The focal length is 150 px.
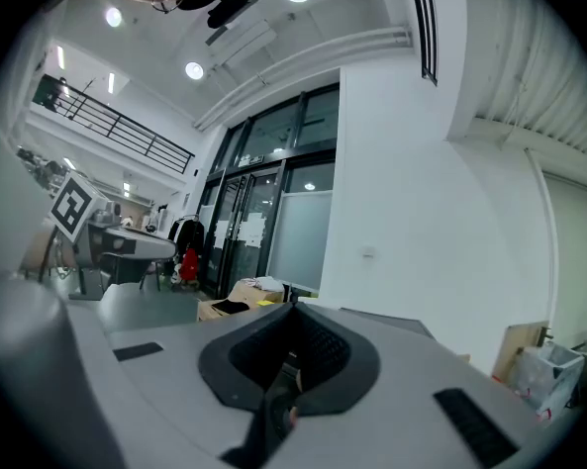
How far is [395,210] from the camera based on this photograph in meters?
1.098

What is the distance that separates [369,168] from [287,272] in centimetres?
155.7

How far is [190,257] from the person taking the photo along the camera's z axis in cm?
254.9

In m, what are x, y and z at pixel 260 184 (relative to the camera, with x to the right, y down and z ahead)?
(-0.581, -0.881, 2.526)

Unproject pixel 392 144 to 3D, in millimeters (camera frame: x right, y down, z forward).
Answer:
(992, -902, 1183)

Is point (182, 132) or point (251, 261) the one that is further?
point (182, 132)

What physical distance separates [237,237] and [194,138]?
4687 mm

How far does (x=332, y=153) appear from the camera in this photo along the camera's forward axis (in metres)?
1.886

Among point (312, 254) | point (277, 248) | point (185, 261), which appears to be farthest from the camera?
point (185, 261)

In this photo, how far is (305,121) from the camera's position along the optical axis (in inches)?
98.34

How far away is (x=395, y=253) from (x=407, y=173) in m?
0.739

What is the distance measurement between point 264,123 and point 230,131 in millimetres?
1539

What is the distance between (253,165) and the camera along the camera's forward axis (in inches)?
101.30

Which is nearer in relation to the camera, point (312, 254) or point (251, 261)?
point (312, 254)

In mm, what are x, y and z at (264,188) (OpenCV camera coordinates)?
(-491, -780, 2444)

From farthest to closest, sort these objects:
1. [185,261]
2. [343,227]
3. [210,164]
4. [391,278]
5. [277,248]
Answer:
[210,164] > [185,261] > [277,248] > [343,227] > [391,278]

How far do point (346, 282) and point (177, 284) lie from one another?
2.911 meters

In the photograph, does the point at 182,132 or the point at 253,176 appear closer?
the point at 253,176

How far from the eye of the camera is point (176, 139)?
3.786 m

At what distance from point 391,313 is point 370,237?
0.639m

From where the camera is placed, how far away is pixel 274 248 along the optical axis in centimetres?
211.8

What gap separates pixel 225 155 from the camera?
12.234ft

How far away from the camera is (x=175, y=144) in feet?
12.368
